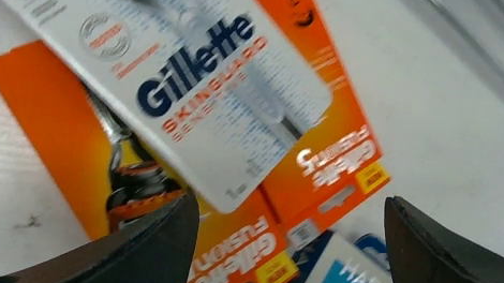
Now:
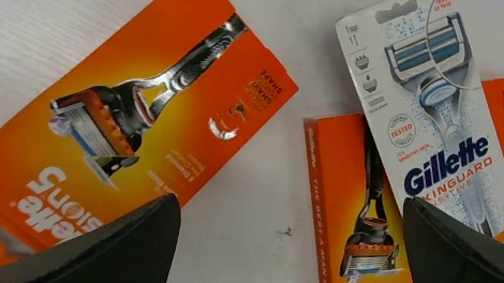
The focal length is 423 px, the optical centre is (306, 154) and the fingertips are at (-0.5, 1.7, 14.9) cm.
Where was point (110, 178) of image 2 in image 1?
out of view
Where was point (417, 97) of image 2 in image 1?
out of view
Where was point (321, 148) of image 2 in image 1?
[9, 100]
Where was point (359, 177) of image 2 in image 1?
[88, 118]
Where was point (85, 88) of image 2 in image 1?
out of view
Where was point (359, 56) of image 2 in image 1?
out of view
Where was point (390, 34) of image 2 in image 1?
out of view
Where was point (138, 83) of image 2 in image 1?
out of view
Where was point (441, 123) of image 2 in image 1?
[168, 13]
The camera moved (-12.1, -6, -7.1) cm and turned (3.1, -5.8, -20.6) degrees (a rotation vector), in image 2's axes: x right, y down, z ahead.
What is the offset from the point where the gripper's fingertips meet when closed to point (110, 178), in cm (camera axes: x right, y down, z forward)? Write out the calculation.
Match in image 1: out of view, so can't triangulate
Estimated depth ≈ 24.3 cm
Right of the camera = (x - centre x) * depth / focal length = (110 - 306) * 24.3 / 423 = -11.3 cm
Down from the camera = (y - centre y) * depth / focal length = (178 - 154) * 24.3 / 423 = 1.4 cm
From the fingertips = (right, down, depth) - fingertips = (-11.3, 1.4, 24.3) - (-0.5, 1.7, 14.9) = (-10.8, -0.3, 9.4) cm
Between the fingers? no
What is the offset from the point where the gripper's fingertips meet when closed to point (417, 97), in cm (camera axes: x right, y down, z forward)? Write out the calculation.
Match in image 1: out of view, so can't triangulate
Estimated depth ≈ 29.8 cm
Right of the camera = (x - centre x) * depth / focal length = (417 - 306) * 29.8 / 423 = 7.8 cm
Down from the camera = (y - centre y) * depth / focal length = (97 - 154) * 29.8 / 423 = -4.0 cm
From the fingertips = (right, down, depth) - fingertips = (7.8, -4.0, 29.8) - (-0.5, 1.7, 14.9) = (8.3, -5.7, 14.9) cm
Between the fingers? no
